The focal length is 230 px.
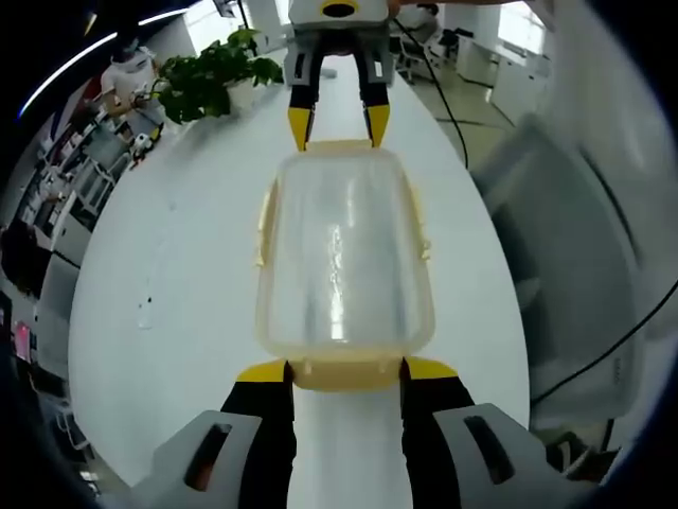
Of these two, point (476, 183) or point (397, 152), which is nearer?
point (476, 183)

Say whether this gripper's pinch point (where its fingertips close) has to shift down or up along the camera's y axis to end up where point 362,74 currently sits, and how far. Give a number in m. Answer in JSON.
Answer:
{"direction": "up", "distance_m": 0.214}

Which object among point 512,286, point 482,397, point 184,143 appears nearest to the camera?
point 482,397

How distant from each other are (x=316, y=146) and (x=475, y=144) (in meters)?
1.983

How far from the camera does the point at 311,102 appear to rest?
0.552ft

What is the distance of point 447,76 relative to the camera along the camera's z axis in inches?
92.29

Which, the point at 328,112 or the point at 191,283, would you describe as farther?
the point at 328,112

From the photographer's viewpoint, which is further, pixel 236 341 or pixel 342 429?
pixel 236 341

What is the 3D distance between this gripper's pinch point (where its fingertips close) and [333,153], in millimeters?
165

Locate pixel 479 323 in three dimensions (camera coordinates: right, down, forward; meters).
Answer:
(0.168, 0.086, 0.235)

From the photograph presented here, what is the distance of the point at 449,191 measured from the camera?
329mm

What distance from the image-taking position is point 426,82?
2.192 metres

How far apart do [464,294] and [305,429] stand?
253 mm

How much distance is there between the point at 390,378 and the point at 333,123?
1.626 ft

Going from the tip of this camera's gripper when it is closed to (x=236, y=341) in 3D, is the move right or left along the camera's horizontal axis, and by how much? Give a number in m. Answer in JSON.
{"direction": "left", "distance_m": 0.136}

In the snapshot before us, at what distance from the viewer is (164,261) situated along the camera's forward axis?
0.316 m

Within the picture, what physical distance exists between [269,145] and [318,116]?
0.480 feet

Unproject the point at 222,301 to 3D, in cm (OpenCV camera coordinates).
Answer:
(-16.9, 6.5, 27.5)

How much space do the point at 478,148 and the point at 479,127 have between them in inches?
16.97

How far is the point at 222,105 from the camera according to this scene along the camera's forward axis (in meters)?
0.456

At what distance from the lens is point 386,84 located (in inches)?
6.27

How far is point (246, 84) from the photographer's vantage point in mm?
438

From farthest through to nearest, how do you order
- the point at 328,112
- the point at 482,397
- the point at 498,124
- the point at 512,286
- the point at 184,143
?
the point at 498,124, the point at 184,143, the point at 328,112, the point at 512,286, the point at 482,397

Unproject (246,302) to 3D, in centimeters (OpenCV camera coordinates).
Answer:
(-13.0, 6.3, 27.3)

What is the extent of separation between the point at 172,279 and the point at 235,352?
0.184 meters

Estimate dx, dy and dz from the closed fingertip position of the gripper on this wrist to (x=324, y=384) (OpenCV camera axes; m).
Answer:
(-0.008, 0.021, -0.016)

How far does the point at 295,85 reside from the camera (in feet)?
0.513
